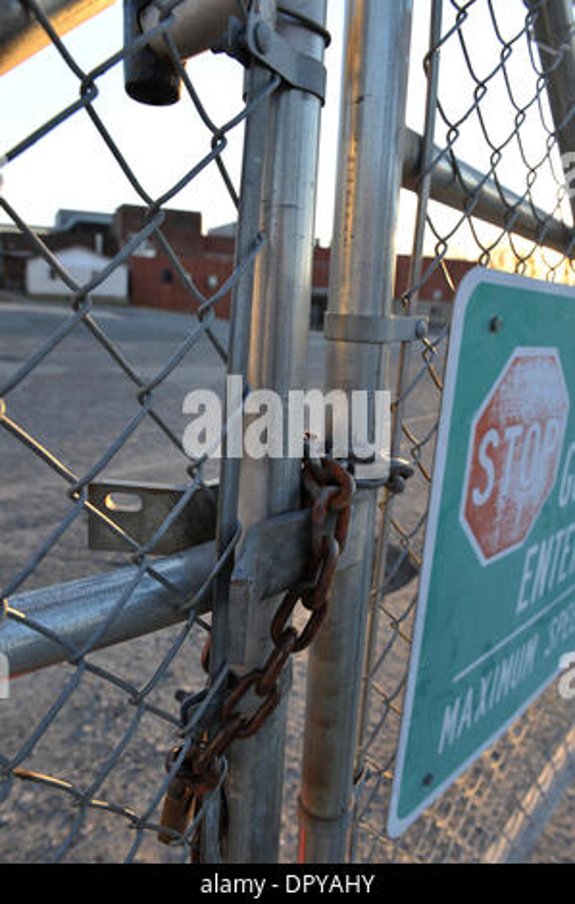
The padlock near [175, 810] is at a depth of 67 centimetres.
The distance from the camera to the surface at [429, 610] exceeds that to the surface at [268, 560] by 18 centimetres.
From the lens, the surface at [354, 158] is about 69 centimetres away.
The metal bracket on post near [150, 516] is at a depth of 63 centimetres.
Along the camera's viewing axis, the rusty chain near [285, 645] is 64 centimetres out.
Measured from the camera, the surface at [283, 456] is 65 centimetres away.
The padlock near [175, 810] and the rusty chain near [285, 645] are 18 centimetres apart.
